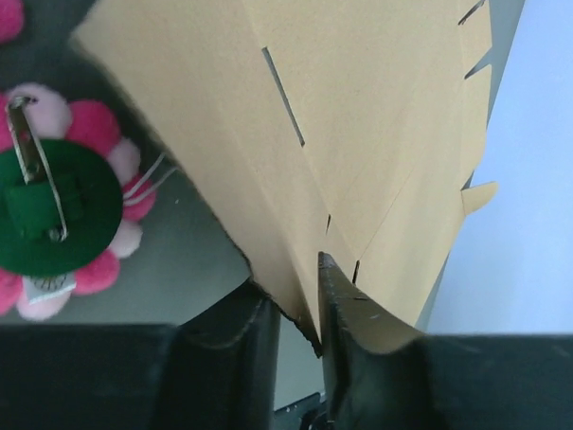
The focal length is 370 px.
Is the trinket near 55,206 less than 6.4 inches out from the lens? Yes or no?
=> Yes
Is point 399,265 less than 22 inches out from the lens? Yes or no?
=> Yes
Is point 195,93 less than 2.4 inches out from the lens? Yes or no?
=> No
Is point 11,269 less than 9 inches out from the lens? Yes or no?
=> Yes
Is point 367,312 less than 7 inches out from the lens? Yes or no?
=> Yes
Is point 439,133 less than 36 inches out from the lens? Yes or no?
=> Yes
